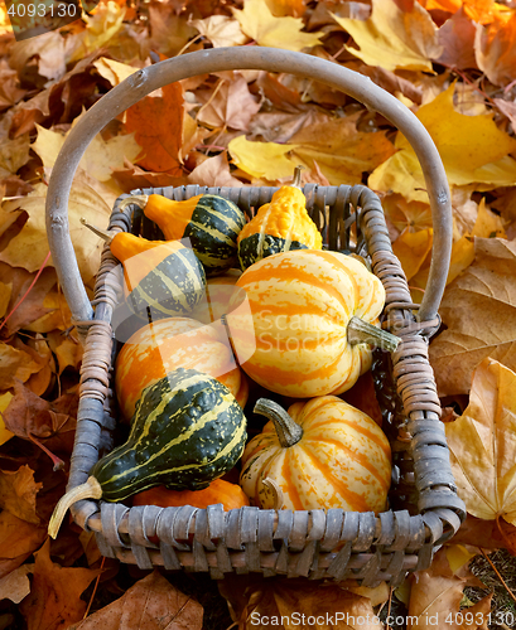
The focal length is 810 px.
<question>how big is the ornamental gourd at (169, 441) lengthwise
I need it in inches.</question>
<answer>5 in</answer>
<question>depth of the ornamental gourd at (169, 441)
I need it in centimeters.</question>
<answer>48 cm</answer>
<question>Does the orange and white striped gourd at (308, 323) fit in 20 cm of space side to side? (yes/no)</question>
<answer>yes</answer>
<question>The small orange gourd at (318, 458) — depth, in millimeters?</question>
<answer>513 mm</answer>
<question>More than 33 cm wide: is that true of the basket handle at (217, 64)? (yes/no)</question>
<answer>no</answer>
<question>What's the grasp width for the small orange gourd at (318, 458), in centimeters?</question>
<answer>9 cm</answer>
